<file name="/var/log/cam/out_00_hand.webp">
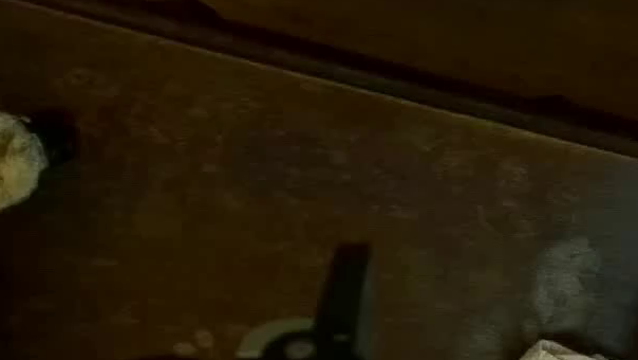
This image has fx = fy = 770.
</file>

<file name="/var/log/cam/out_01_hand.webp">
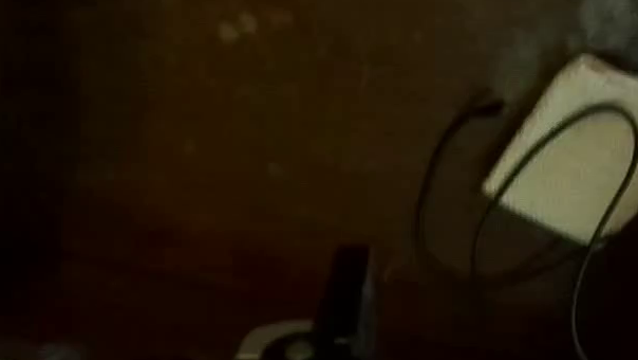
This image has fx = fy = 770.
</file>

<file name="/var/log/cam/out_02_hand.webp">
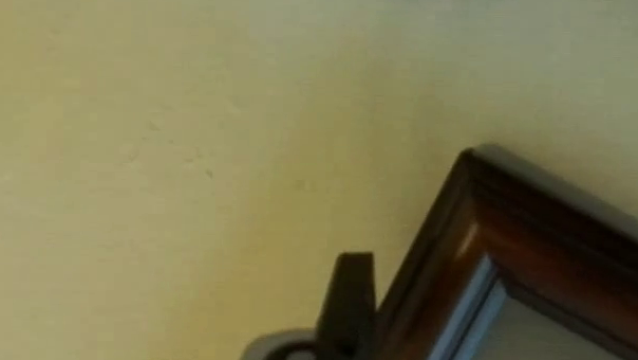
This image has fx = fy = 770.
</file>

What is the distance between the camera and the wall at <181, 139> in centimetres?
20.1 centimetres
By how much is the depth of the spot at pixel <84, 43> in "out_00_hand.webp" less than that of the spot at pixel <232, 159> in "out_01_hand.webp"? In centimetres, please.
10.9 centimetres
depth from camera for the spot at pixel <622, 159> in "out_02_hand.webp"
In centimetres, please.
16.6 centimetres
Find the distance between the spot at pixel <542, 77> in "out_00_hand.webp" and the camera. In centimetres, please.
144.9 centimetres
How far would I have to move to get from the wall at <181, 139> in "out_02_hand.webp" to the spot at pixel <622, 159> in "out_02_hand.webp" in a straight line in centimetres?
10.7 centimetres
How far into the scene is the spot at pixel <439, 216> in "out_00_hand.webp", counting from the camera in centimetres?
55.6 centimetres
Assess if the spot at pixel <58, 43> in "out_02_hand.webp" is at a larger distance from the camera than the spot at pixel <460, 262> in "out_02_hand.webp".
yes
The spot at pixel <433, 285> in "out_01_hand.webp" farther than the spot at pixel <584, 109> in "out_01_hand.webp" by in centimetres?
12.0 centimetres
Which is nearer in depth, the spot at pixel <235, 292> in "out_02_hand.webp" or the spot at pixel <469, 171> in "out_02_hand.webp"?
the spot at pixel <469, 171> in "out_02_hand.webp"
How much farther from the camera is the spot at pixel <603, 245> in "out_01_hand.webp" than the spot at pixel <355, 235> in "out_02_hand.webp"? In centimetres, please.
44.6 centimetres
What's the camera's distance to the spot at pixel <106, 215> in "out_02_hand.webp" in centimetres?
21.1 centimetres
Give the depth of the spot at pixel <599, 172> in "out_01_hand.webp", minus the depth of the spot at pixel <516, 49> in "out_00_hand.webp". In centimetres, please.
-84.4 centimetres
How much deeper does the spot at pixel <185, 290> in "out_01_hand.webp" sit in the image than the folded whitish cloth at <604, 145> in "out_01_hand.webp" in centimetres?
11.6 centimetres
